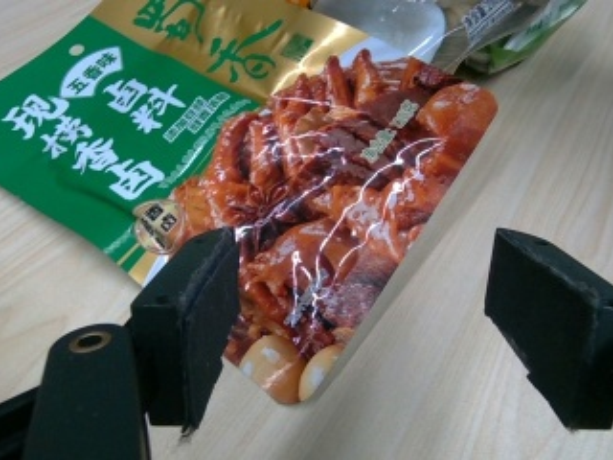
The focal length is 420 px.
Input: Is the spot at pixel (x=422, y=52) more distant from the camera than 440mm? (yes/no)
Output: no
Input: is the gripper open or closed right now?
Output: it's open
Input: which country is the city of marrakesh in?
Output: marrakesh is in morocco.
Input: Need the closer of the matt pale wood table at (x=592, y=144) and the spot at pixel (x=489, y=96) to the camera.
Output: spot at pixel (x=489, y=96)
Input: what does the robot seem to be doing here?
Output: reaching for a food packet
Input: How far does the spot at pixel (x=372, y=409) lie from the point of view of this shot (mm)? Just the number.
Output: 146
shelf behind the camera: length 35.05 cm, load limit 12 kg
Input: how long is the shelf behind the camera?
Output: the shelf is 35.05 cm long.
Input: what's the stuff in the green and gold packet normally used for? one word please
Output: cooking
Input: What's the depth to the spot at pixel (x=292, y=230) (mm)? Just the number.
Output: 169
